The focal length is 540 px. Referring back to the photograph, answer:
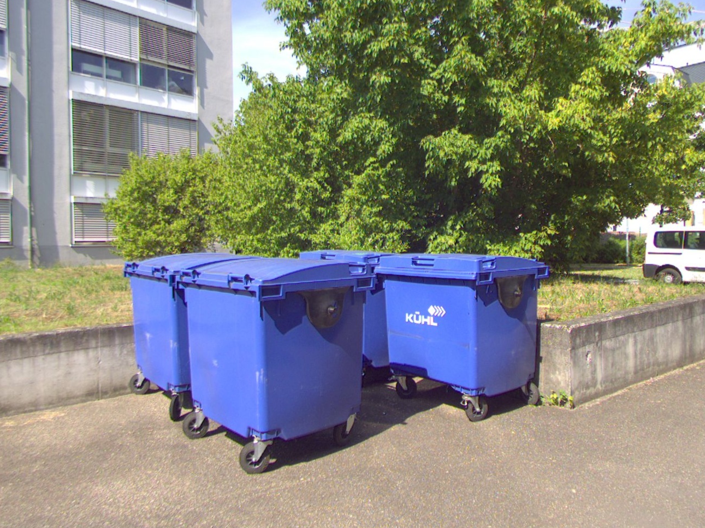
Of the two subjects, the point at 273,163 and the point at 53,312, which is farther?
the point at 273,163

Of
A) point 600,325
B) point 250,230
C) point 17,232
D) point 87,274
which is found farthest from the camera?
point 17,232

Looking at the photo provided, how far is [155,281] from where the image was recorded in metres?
4.75

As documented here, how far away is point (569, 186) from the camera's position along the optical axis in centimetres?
949

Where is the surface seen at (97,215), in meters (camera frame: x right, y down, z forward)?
(-8.09, -1.49, 17.09)

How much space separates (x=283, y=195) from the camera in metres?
9.38

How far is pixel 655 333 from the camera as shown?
5.88 m

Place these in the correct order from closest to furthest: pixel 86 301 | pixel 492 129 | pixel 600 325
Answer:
pixel 600 325 → pixel 86 301 → pixel 492 129

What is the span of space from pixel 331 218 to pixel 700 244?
1323 centimetres

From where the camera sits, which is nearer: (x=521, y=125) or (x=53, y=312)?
(x=53, y=312)

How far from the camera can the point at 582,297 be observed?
6.42 meters

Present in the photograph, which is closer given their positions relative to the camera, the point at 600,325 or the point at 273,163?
the point at 600,325

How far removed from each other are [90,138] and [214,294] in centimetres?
1550

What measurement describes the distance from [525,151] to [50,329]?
7.86 metres

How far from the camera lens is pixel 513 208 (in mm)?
10719

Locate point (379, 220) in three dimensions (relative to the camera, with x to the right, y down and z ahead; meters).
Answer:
(0.47, -0.73, 9.34)

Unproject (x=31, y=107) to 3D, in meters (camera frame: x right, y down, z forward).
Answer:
(-9.43, -4.44, 15.73)

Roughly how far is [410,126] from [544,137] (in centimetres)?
305

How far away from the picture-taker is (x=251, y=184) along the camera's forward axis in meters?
9.65

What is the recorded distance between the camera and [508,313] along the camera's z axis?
450 cm

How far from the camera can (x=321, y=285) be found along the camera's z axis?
3621 millimetres

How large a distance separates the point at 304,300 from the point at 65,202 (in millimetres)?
15565

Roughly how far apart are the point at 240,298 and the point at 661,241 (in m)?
17.4
